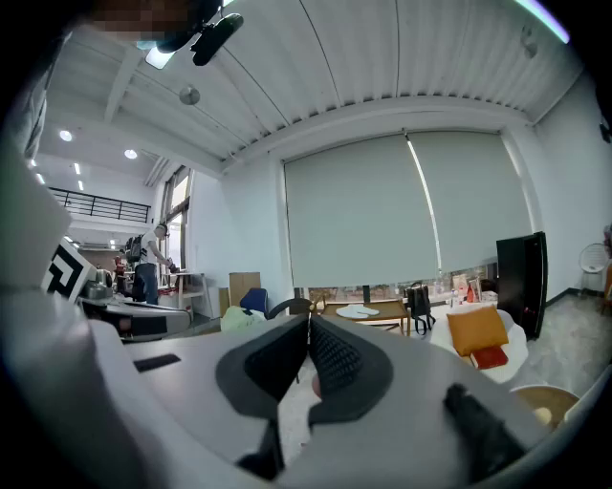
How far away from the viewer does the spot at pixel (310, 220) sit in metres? 1.83 m
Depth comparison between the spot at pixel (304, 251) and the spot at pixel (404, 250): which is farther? The spot at pixel (304, 251)
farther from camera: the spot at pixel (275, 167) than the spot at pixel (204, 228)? No
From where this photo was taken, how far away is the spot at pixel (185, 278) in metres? 2.34 m
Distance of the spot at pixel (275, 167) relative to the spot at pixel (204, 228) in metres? 1.82 m
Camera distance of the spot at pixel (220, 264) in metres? 2.16 m
